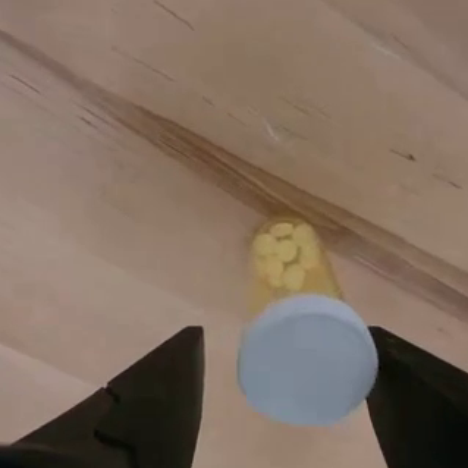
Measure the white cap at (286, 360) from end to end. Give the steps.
True size ≈ 2.5 cm
Edges: (238, 360), (376, 360)
Size in the image = 376 − 238 = 138 px
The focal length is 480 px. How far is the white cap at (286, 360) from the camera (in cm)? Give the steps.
Distance = focal length × true size ÷ size in the image = 480 × 2.5 ÷ 138 = 8.7 cm
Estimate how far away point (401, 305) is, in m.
0.154
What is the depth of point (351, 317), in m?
0.085
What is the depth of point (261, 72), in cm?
12.7
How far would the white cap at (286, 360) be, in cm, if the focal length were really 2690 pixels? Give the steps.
Distance = focal length × true size ÷ size in the image = 2690 × 2.5 ÷ 138 = 48.7 cm
